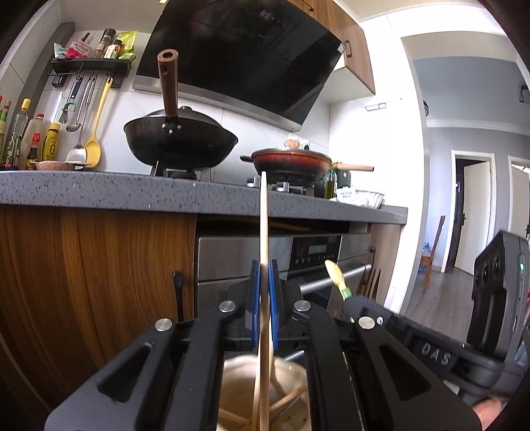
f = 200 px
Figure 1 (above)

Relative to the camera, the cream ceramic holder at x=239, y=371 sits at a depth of 11.7 centimeters.
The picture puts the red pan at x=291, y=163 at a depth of 67.7 centimeters.
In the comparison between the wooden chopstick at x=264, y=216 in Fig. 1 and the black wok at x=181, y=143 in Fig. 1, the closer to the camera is the wooden chopstick.
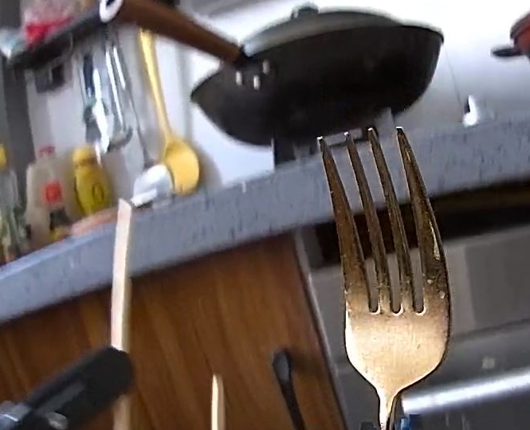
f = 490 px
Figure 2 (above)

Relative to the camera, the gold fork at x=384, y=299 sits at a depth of 12.8 centimeters.
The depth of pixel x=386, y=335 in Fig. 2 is 12.5 centimeters.
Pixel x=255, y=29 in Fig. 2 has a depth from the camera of 95.7 centimeters.
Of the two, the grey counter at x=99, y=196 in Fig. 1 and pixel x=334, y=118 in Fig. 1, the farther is pixel x=334, y=118 in Fig. 1.
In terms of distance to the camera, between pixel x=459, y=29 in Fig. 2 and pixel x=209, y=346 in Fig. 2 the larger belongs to pixel x=459, y=29 in Fig. 2.
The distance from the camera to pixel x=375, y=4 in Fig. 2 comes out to 89.3 centimeters.
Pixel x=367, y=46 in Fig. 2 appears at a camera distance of 54.6 centimeters.
